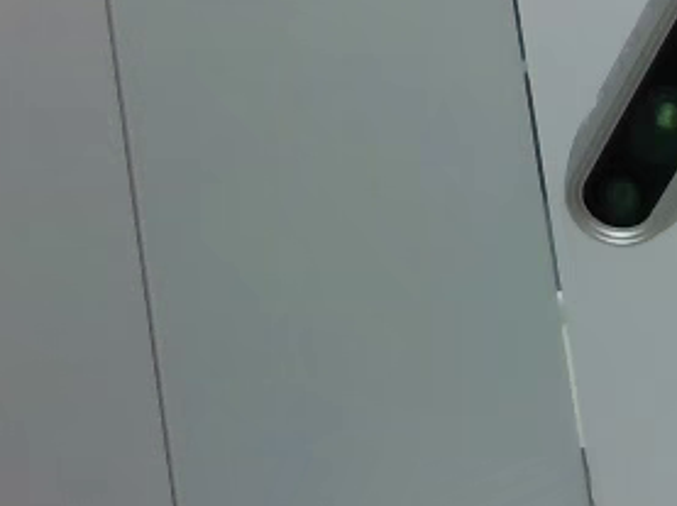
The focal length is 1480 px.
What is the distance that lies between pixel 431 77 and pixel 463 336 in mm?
157

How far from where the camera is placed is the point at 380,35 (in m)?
0.859

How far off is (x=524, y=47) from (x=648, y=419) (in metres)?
0.255

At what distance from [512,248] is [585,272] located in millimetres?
60

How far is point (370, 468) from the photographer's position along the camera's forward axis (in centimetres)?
79.7

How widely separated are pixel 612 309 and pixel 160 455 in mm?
407

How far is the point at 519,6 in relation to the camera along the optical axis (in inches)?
39.13

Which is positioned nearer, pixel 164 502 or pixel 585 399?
pixel 164 502

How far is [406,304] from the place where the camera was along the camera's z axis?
84.8cm

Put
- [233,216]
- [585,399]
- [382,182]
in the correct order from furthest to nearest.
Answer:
[585,399], [382,182], [233,216]

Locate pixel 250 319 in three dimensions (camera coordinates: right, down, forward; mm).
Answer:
(-43, 32, 728)

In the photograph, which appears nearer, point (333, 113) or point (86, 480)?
point (86, 480)

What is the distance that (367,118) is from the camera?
0.838 m

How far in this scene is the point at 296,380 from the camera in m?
0.754

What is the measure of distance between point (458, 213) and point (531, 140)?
0.371 ft

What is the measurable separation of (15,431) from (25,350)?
34 mm

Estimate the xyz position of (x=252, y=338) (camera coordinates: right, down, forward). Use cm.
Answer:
(-4.2, 4.2, 72.8)

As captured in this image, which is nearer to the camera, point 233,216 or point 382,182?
point 233,216

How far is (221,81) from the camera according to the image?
733 mm

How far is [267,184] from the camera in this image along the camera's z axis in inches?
29.71

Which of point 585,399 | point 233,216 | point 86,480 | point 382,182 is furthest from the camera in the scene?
point 585,399

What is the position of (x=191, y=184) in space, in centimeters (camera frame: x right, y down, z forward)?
(-7.0, -3.3, 70.5)

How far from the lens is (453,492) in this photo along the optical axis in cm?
86.1
